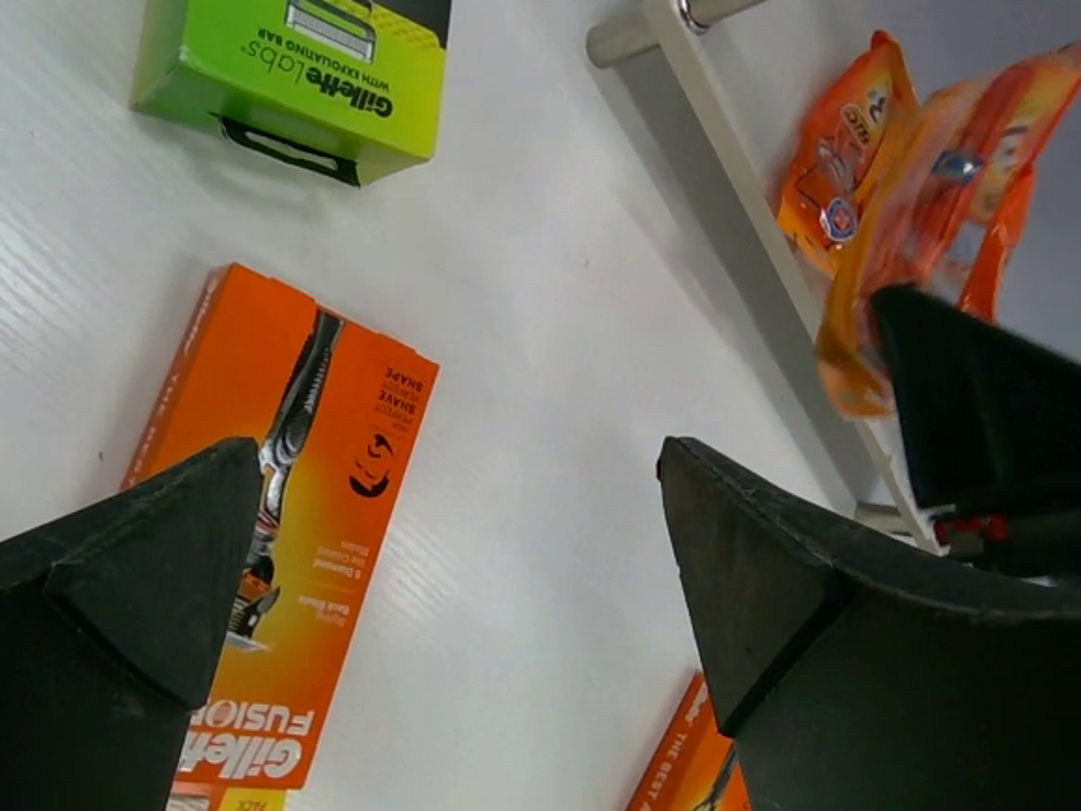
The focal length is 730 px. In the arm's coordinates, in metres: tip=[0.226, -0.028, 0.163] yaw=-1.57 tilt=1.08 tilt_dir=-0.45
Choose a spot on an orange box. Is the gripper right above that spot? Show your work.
Orange box: at (693, 774)
Going straight down, the gripper lands at: (226, 429)
Error right in the image ≈ 0.282 m
Error up in the image ≈ -0.216 m
Image right, in the arm's axes = (cos(yaw), sin(yaw)) = (cos(-1.57), sin(-1.57)) = (0.001, -1.000)
Image up, in the arm's axes = (-sin(yaw), cos(yaw)) = (1.000, 0.001)
Move = error right * image right + error up * image up = 0.282 * (0.001, -1.000) + (-0.216) * (1.000, 0.001) = (-0.216, -0.282) m
Goal = tip + move = (0.226, -0.028) + (-0.216, -0.282) = (0.010, -0.310) m
Distance to move = sqrt((-0.216)^2 + (-0.282)^2) = 0.355 m
Lined up (within 0.02 m)? 0.355 >= 0.02, so no
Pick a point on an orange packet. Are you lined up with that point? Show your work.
Orange packet: at (854, 129)
Going straight down, the gripper lands at: (226, 429)
Error right in the image ≈ 0.369 m
Error up in the image ≈ 0.175 m
Image right, in the arm's axes = (cos(yaw), sin(yaw)) = (cos(-1.57), sin(-1.57)) = (0.001, -1.000)
Image up, in the arm's axes = (-sin(yaw), cos(yaw)) = (1.000, 0.001)
Move = error right * image right + error up * image up = 0.369 * (0.001, -1.000) + 0.175 * (1.000, 0.001) = (0.175, -0.369) m
Goal = tip + move = (0.226, -0.028) + (0.175, -0.369) = (0.401, -0.397) m
Distance to move = sqrt(0.175^2 + (-0.369)^2) = 0.408 m
Lined up (within 0.02 m)? 0.408 >= 0.02, so no
